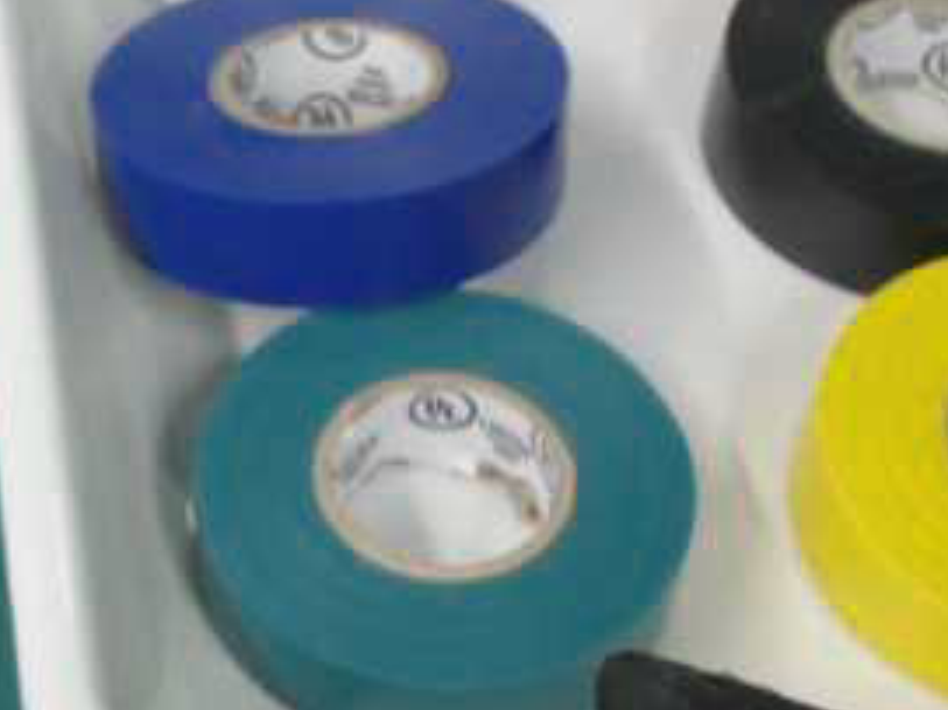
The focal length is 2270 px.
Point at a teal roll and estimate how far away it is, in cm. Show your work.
Location: (446, 498)
Edge pixels: (197, 524), (694, 524)
Size in the image = 694 - 197 = 497 px
True size ≈ 7.0 cm
Distance = focal length * true size / size in the image = 2270 * 7.0 / 497 = 32.0 cm
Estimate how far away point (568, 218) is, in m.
0.377
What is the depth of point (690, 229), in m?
0.376
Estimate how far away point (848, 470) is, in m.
0.324
